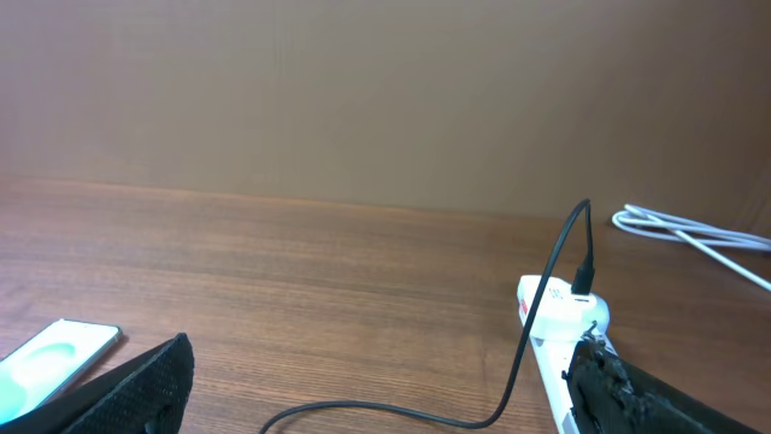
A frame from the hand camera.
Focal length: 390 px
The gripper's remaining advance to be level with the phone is 16.1 centimetres.
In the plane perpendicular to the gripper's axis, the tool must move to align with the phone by 26.8 centimetres left and 16.5 centimetres down.
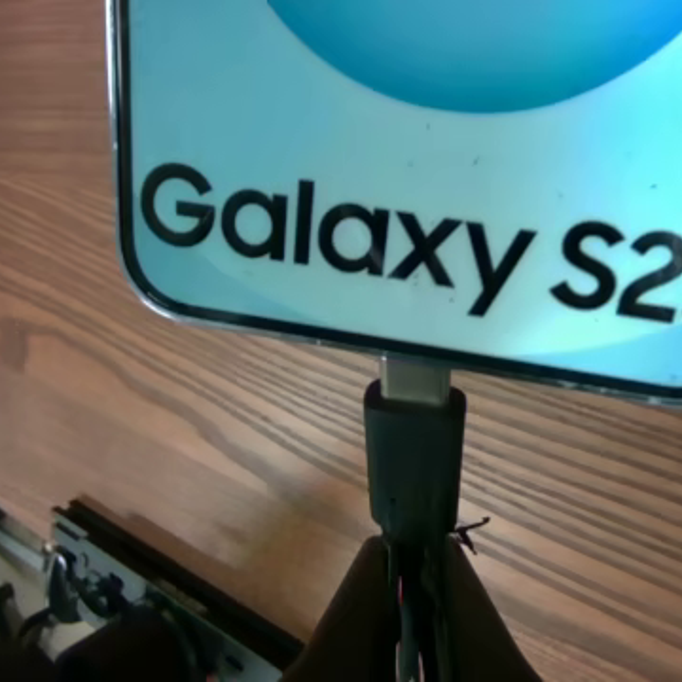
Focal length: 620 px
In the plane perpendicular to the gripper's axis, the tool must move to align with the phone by 0.8 centimetres right and 6.0 centimetres up.
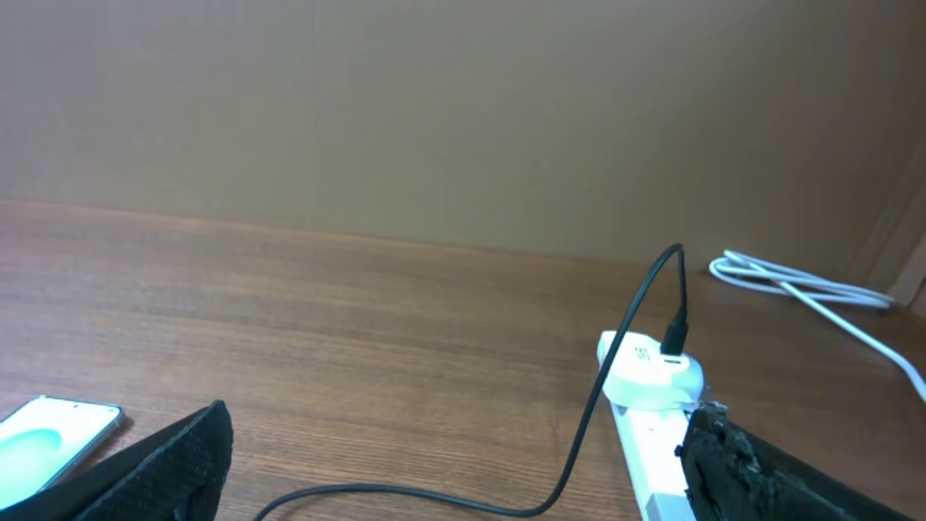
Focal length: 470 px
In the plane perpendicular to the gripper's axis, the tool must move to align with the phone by 26.1 centimetres left and 15.3 centimetres down.
